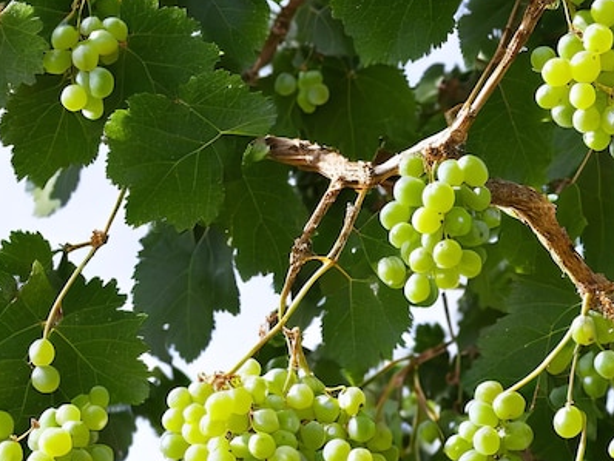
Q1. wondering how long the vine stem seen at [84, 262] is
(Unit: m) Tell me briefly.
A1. 0.1 m.

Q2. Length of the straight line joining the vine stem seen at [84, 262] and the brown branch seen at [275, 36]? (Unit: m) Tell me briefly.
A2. About 0.4 m, straight-line.

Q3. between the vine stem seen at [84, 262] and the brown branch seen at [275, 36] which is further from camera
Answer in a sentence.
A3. My answer is the brown branch.

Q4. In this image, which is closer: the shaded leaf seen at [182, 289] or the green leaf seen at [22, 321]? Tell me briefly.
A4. Closer: the green leaf

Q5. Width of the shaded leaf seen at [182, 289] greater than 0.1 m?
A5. nope

